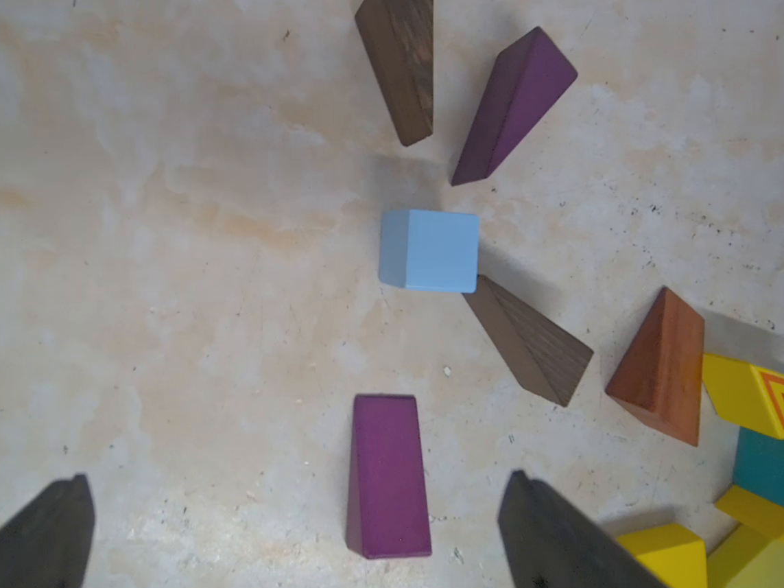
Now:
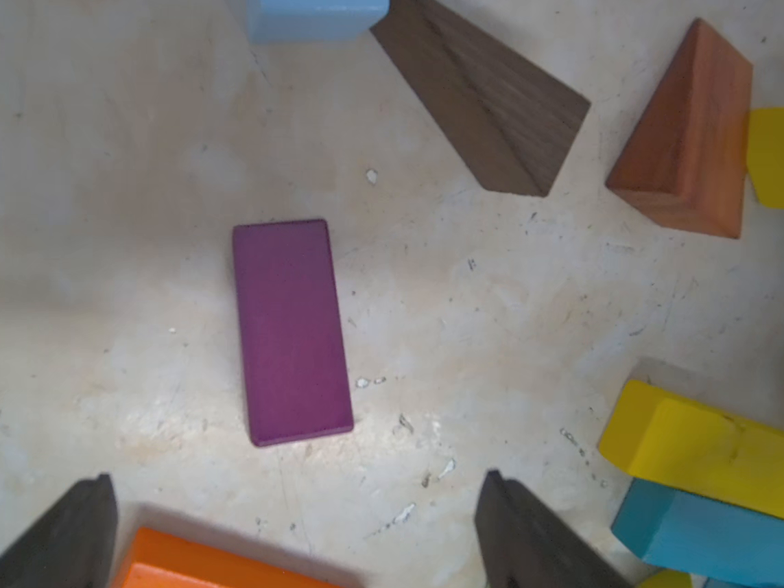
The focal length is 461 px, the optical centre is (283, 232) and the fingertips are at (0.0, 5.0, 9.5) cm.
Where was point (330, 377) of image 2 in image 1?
[414, 511]
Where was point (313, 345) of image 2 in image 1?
[404, 487]
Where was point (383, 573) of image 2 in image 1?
out of view
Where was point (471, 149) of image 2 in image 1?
[516, 366]
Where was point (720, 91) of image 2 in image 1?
[681, 339]
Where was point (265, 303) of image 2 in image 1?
[371, 450]
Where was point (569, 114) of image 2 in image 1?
[580, 358]
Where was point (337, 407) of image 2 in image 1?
[419, 535]
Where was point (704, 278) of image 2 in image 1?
[680, 467]
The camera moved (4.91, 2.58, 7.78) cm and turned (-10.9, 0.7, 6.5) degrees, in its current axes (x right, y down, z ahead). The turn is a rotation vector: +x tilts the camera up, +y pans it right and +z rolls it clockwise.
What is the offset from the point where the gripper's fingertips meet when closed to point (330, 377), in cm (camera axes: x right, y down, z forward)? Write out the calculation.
Match in image 1: (414, 511)
Lens distortion: small
With the camera's turn undone = (414, 511) rotated by (10.9, -0.7, -6.5) degrees = (420, 388)
Disparity in x = 420 - 330 = 90 px
Pixels from centre = 420 - 283 = 137 px
Depth = (focal length * move right - pixels from centre * move ahead) / disparity = (461 * 4.91 - 137 * 7.78) / 90 = (2263.51 - 1065.86) / 90 = 1197.65 / 90 = 13.3 cm
Right of the camera ~ 1.3 cm
Down from the camera ~ 3.8 cm
From the fingertips = (right, down, depth) - fingertips = (1.3, 3.8, 13.3) - (0.0, 5.0, 9.5) = (1.3, -1.2, 3.8) cm
Is that point where the fingertips would close? no
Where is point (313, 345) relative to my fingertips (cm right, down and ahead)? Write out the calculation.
Match in image 1: (404, 487)
Lens distortion: small
With the camera's turn undone = (404, 487) rotated by (10.9, -0.7, -6.5) degrees = (410, 368)
Disparity in x = 410 - 313 = 97 px
Pixels from centre = 410 - 283 = 127 px
Depth = (focal length * move right - pixels from centre * move ahead) / disparity = (461 * 4.91 - 127 * 7.78) / 97 = (2263.51 - 988.06) / 97 = 1275.45 / 97 = 13.1 cm
Right of the camera ~ 0.8 cm
Down from the camera ~ 3.0 cm
From the fingertips = (right, down, depth) - fingertips = (0.8, 3.0, 13.1) - (0.0, 5.0, 9.5) = (0.8, -2.0, 3.6) cm
Is that point where the fingertips would close? no
